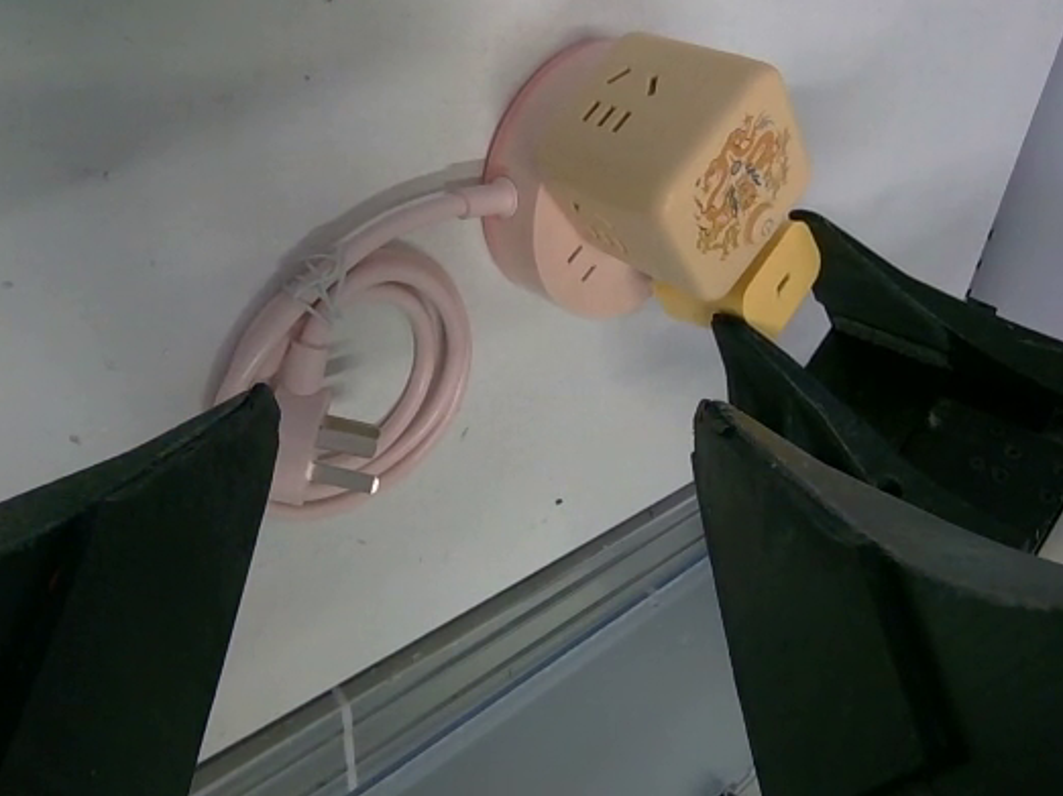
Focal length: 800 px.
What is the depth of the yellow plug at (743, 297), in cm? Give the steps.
Real span ≈ 4.9 cm
Opposite edges: (692, 321), (820, 262)
Apparent span = √((820 − 692)² + (321 − 262)²) = 141 px
Distance from the camera = focal length × real span ÷ apparent span = 800 × 4.9 ÷ 141 = 27.8 cm
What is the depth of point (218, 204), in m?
0.22
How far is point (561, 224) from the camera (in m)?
0.27
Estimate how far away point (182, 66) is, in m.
0.20
